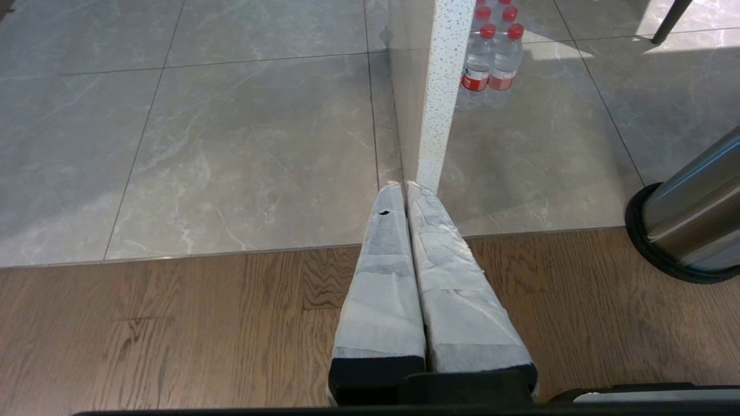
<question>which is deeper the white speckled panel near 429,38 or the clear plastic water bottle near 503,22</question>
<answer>the clear plastic water bottle</answer>
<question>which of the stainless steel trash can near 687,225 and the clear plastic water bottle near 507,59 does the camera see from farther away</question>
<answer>the clear plastic water bottle</answer>
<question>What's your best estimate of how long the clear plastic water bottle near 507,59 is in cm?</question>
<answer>20.5 centimeters</answer>
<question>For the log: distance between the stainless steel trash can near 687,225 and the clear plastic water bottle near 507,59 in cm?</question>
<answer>49.4 centimeters</answer>
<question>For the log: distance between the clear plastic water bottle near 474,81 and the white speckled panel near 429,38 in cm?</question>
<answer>54.4 centimeters</answer>
